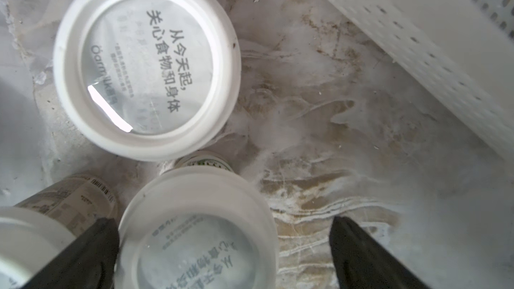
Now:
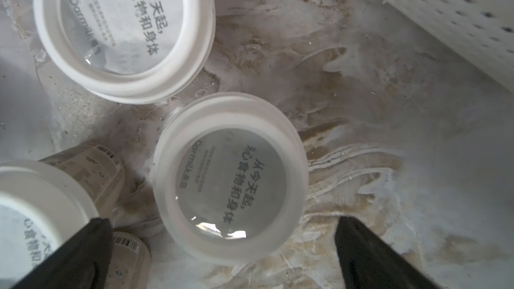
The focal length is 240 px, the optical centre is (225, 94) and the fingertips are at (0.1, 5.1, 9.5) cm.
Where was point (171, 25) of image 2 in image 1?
[196, 83]
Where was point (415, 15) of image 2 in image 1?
[424, 81]
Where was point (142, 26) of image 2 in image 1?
[164, 81]
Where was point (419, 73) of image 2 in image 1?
[421, 133]
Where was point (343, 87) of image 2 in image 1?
[348, 140]
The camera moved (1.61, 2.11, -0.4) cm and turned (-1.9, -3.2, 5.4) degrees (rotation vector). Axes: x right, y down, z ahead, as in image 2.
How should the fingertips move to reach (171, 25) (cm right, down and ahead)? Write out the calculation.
Match in image 1: (196, 83)
Lens distortion: small
With the camera's turn undone = (196, 83) rotated by (1.9, 3.2, -5.4) degrees = (208, 77)
Parallax in y = 77 - 25 = 52 px
Pixels from centre = 77 - 94 = -17 px
Depth = (focal length * move down - pixels from centre * move ahead) / parallax = (240 * 2.11 - (-17) * (-0.4)) / 52 = (506.4 - 6.8) / 52 = 499.6 / 52 = 9.6 cm
Right of the camera ~ -2.2 cm
Down from the camera ~ -2.6 cm
From the fingertips = (right, down, depth) - fingertips = (-2.2, -2.6, 9.6) - (0.1, 5.1, 9.5) = (-2.3, -7.7, 0.1) cm
Between the fingers? no
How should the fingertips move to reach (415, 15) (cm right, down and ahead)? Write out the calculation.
Match in image 1: (424, 81)
Lens distortion: small, but non-square pixels can throw off triangulation
Depth by eye ~ 15.2 cm
Right of the camera ~ 12.1 cm
Down from the camera ~ -4.6 cm
From the fingertips = (right, down, depth) - fingertips = (12.1, -4.6, 15.2) - (0.1, 5.1, 9.5) = (12.0, -9.7, 5.7) cm
Between the fingers? no
